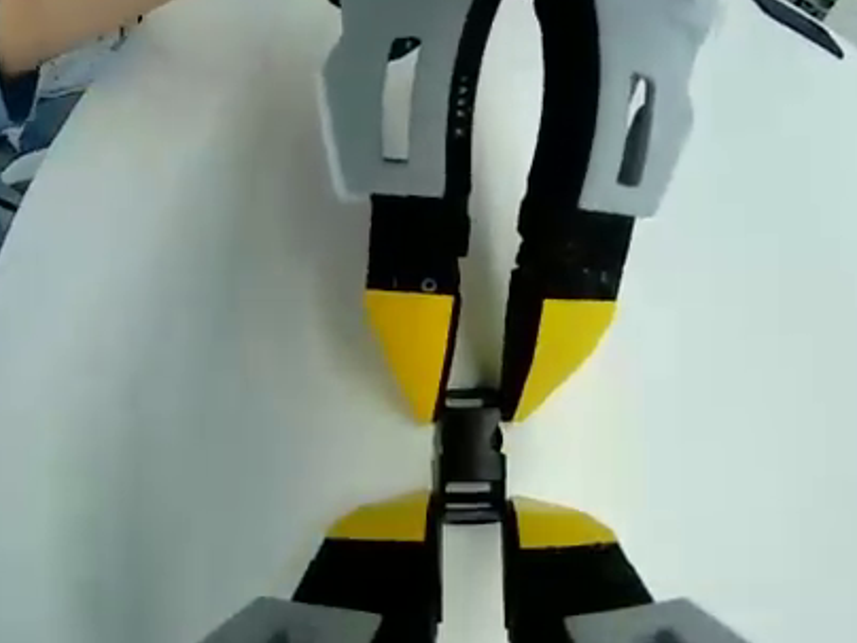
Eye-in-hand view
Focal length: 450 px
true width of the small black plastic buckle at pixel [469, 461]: 0.8 in
